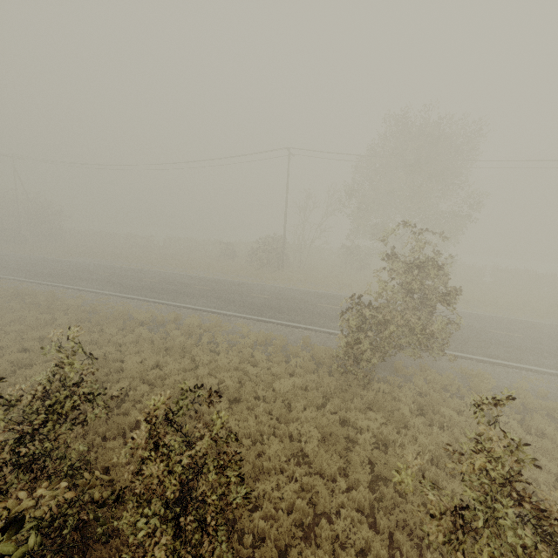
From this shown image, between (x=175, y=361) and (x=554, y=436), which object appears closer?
(x=554, y=436)

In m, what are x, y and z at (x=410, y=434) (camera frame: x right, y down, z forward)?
(3.94, 4.68, 8.38)

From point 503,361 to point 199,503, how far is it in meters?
14.6

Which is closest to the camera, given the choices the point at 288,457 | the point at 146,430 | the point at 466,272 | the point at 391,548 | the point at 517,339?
the point at 146,430

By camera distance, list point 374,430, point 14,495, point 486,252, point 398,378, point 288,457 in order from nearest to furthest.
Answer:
point 14,495 < point 288,457 < point 374,430 < point 398,378 < point 486,252

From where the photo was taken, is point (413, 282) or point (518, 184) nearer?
point (413, 282)

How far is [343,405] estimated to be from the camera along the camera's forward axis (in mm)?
9555

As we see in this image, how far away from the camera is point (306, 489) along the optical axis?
6.87 meters

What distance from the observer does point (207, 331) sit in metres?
15.0

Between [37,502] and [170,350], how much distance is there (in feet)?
28.8

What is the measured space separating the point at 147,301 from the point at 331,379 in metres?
13.9

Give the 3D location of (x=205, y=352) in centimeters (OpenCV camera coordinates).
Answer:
(-338, 338, 1280)

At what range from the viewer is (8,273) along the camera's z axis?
23906mm

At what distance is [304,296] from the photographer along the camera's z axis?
2089 centimetres

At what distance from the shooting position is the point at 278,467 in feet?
23.7

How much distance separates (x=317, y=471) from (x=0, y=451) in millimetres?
6588

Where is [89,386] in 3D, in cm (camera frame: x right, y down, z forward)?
(-375, 213, 552)

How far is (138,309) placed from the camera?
17.3 metres

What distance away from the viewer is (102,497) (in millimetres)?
2869

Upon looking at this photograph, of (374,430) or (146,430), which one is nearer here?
(146,430)
